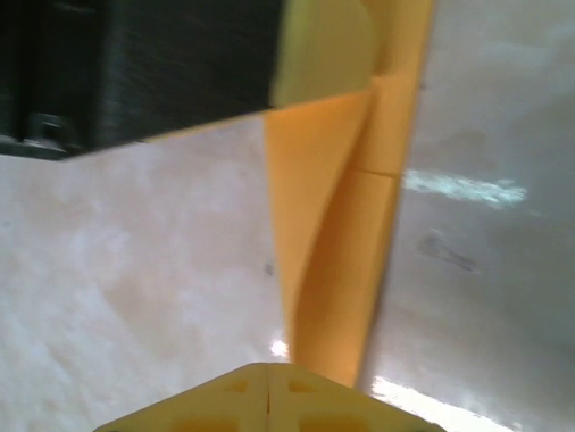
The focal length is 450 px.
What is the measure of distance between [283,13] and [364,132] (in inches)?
2.22

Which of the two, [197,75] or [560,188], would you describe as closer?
[197,75]

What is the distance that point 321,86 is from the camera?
0.305 feet

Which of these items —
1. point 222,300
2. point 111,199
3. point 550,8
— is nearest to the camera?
point 550,8

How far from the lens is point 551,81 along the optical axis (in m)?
0.102

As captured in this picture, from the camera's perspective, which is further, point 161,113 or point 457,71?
point 457,71

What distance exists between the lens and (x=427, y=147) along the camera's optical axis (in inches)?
4.63

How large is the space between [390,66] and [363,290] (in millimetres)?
62

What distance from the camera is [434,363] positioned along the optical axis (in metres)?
0.120

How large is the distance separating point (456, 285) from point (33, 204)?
0.203 metres

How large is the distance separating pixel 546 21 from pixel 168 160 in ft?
0.408

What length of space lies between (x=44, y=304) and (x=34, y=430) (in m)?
0.074

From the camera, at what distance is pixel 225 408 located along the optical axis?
70 mm

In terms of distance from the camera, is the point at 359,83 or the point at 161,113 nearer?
the point at 161,113

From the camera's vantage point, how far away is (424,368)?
0.121 metres

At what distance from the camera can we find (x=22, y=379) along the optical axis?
23.8 cm

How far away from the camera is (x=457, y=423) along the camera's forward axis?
0.117m

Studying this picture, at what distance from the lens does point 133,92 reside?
2.92 inches

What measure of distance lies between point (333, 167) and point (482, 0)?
2.18 inches

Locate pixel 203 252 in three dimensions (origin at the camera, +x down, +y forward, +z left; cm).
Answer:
(1.3, 16.1, 3.0)

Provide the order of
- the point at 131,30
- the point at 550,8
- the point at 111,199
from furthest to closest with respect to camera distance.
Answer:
1. the point at 111,199
2. the point at 550,8
3. the point at 131,30

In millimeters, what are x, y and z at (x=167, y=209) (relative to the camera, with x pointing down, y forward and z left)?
(-2, 169, 46)

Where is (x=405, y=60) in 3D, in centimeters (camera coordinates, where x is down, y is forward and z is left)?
(-4.1, 11.9, -3.1)
